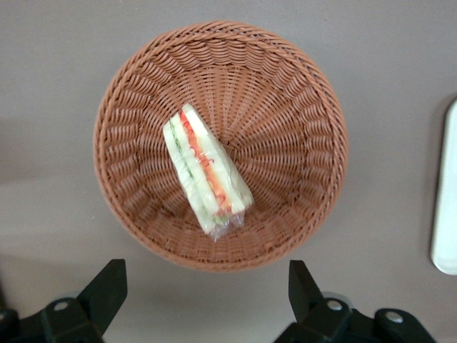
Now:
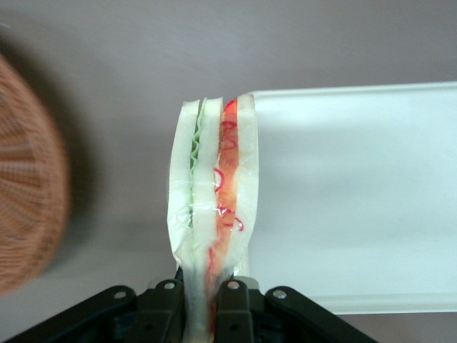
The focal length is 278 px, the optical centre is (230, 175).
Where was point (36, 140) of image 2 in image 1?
[332, 130]
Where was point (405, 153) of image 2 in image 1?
out of view
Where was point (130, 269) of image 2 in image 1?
[340, 239]
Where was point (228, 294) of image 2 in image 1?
on the gripper
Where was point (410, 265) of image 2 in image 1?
out of view
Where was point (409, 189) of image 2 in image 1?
out of view
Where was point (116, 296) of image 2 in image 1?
on the gripper
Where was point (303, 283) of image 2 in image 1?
out of view
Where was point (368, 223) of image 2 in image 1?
out of view
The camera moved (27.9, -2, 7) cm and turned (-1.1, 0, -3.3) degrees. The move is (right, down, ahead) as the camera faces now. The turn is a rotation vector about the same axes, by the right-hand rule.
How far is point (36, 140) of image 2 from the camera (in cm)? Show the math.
Match in image 1: (332, 130)
Lens distortion: small
With the camera's turn undone = (332, 130) rotated by (1.1, 0, 3.3) degrees = (335, 130)
Disparity in x = 335 - 36 = 299 px
Pixels from centre = 335 - 230 = 105 px
Depth = (focal length * move right - pixels from centre * move ahead) / disparity = (278 * 27.9 - 105 * 7) / 299 = (7756.2 - 735) / 299 = 7021.2 / 299 = 23.5 cm
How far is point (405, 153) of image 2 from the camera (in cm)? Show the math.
Match in image 1: out of view, so can't triangulate
Depth: about 28.7 cm
